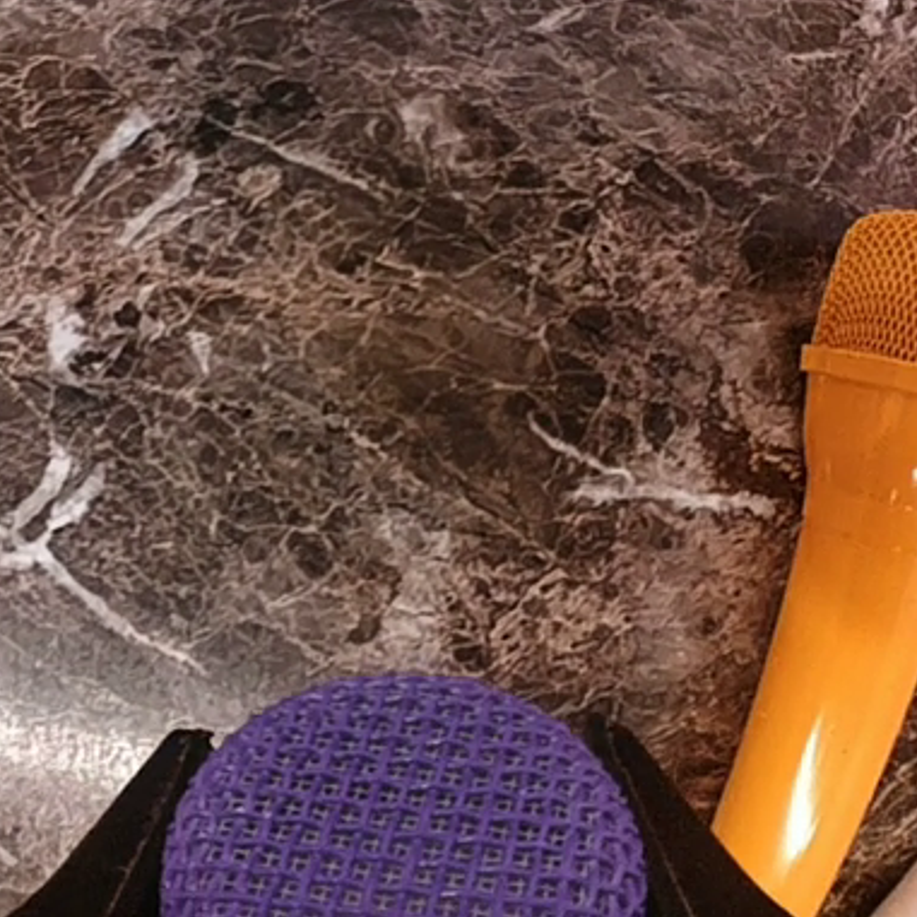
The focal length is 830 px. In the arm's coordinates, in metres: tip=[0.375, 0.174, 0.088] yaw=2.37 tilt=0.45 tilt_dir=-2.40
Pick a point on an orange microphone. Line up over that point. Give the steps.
Orange microphone: at (915, 355)
Spot straight below the gripper: (397, 770)
Error right in the image ≈ 0.093 m
Error up in the image ≈ 0.051 m
Image right, in the arm's axes = (cos(yaw), sin(yaw)) = (cos(2.37), sin(2.37)) = (-0.717, 0.697)
Image up, in the arm's axes = (-sin(yaw), cos(yaw)) = (-0.697, -0.717)
Move = error right × image right + error up × image up = 0.093 × (-0.717, 0.697) + 0.051 × (-0.697, -0.717) = (-0.102, 0.028) m
Goal = tip + move = (0.375, 0.174) + (-0.102, 0.028) = (0.273, 0.202) m
Distance to move = √((-0.102)² + 0.028²) = 0.106 m
Lined up to begin with (within 0.02 m)? 0.106 ≥ 0.02, so no
